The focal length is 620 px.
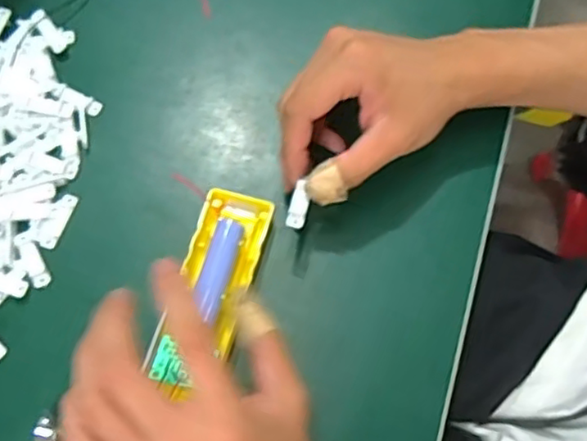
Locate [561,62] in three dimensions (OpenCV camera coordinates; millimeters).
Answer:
(162, -94, 383)

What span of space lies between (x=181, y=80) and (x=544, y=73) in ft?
0.781

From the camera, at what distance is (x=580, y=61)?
15.12 inches

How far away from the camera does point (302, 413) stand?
301 mm

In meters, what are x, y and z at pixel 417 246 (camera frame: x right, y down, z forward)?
(0.081, 0.018, 0.405)

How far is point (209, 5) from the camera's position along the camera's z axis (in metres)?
0.469

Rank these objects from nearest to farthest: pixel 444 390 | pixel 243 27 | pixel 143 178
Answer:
pixel 444 390, pixel 143 178, pixel 243 27

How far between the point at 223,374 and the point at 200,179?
0.626ft

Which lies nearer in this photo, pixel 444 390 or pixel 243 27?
pixel 444 390

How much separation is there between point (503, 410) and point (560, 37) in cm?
25.6

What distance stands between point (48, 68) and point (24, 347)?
193mm

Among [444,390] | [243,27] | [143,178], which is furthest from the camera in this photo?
[243,27]

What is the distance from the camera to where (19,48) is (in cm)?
44.3

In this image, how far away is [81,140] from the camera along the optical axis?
42.0 cm

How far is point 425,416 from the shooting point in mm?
366

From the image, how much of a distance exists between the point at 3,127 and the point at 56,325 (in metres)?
0.142

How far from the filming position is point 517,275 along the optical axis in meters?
0.453

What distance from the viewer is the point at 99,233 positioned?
403 mm

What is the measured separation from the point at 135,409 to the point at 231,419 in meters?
0.040

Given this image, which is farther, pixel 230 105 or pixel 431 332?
pixel 230 105

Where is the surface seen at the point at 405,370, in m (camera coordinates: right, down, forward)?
(0.068, 0.092, 0.374)

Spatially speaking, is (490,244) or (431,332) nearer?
(431,332)

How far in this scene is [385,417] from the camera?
369 mm
